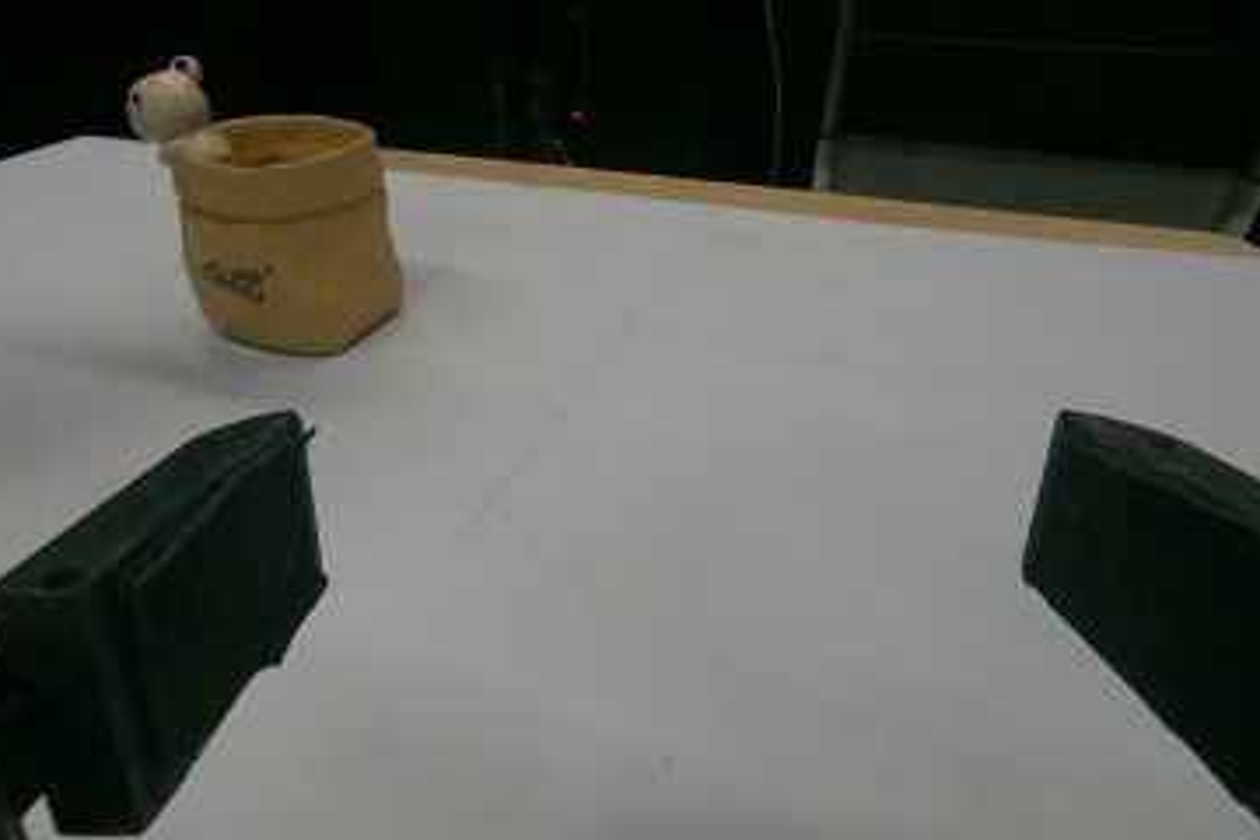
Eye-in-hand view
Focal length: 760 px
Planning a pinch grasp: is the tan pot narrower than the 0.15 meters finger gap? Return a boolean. true
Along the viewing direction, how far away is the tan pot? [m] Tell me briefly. 0.276 meters, roughly.
